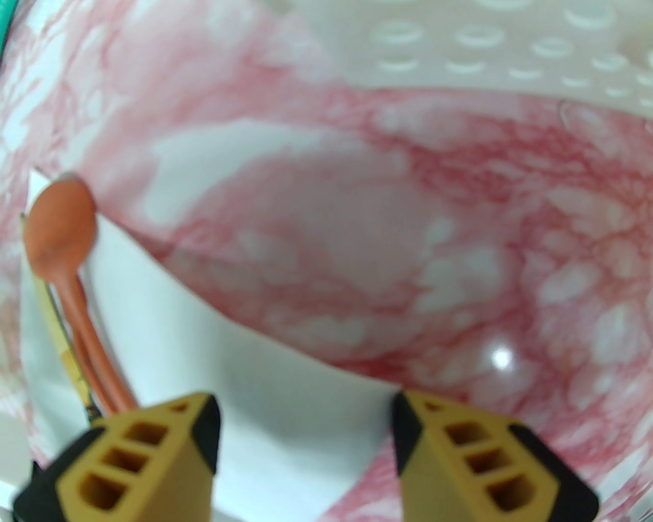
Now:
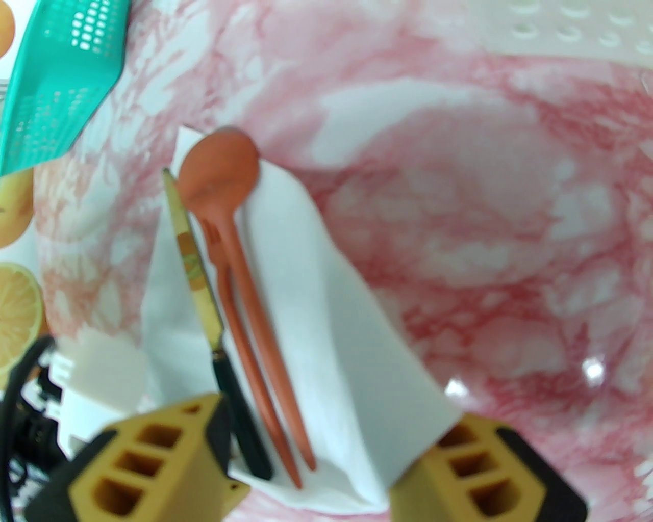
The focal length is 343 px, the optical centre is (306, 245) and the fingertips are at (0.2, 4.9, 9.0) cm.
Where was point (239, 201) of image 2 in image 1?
[79, 263]
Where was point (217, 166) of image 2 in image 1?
[53, 226]
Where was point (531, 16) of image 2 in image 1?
[408, 44]
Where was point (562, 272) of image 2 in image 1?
[433, 345]
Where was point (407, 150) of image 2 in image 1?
[242, 209]
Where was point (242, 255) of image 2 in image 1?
[89, 319]
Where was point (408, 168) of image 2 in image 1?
[243, 230]
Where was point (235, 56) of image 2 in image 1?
[80, 89]
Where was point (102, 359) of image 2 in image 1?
out of view
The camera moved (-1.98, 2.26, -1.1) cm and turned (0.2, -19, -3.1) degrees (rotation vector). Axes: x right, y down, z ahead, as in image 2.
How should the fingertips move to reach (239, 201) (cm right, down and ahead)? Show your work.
In image 1: (79, 263)
Lens distortion: small
With the camera's turn undone = (79, 263) rotated by (-0.2, 19, 3.1) degrees = (217, 254)
Shift in y = 254 - 201 = 53 px
Pixels from centre = 254 - 245 = 9 px
Depth = (focal length * move down - pixels from centre * move ahead) / shift = (343 * 2.26 - 9 * (-1.1)) / 53 = (775.18 - (-9.9)) / 53 = 785.08 / 53 = 14.8 cm
Right of the camera = (x - centre x) * depth / focal length = (239 - 306) * 14.8 / 343 = -2.9 cm
Down from the camera = (y - centre y) * depth / focal length = (201 - 245) * 14.8 / 343 = -1.9 cm
From the fingertips = (right, down, depth) - fingertips = (-2.9, -1.9, 14.8) - (0.2, 4.9, 9.0) = (-3.1, -6.8, 5.8) cm
Would closing now pinch that exact spot? no
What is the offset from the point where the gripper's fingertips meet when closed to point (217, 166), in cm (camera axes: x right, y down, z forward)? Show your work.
In image 1: (53, 226)
Lens distortion: small
With the camera's turn undone = (53, 226) rotated by (-0.2, 19, 3.1) degrees = (199, 221)
Shift in y = 221 - 166 = 55 px
Pixels from centre = 221 - 245 = -24 px
Depth = (focal length * move down - pixels from centre * move ahead) / shift = (343 * 2.26 - (-24) * (-1.1)) / 55 = (775.18 - 26.4) / 55 = 748.78 / 55 = 13.6 cm
Right of the camera ≈ -3.7 cm
Down from the camera ≈ -3.3 cm
From the fingertips = (right, down, depth) - fingertips = (-3.7, -3.3, 13.6) - (0.2, 4.9, 9.0) = (-3.9, -8.2, 4.6) cm
Would closing now pinch that exact spot? no
